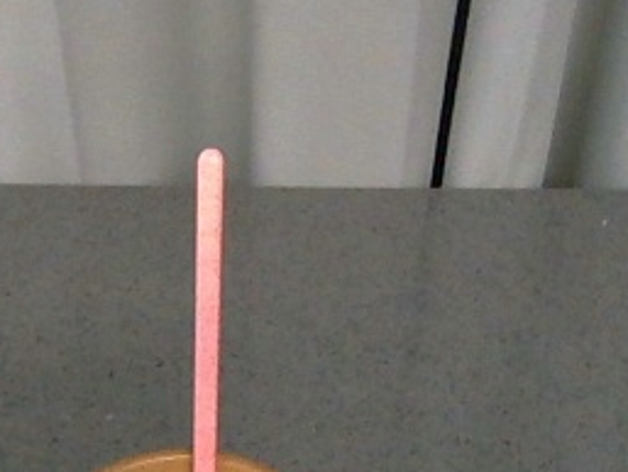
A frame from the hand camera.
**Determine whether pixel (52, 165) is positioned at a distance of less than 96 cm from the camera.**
Yes.

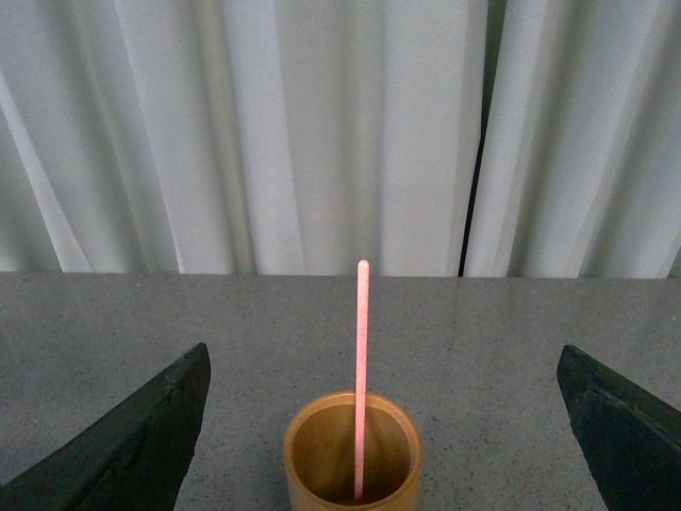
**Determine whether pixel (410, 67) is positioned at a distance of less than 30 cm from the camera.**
No.

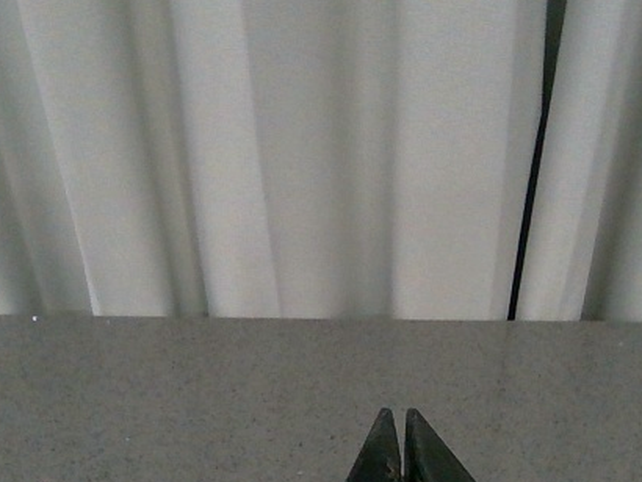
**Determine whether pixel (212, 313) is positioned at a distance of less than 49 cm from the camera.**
No.

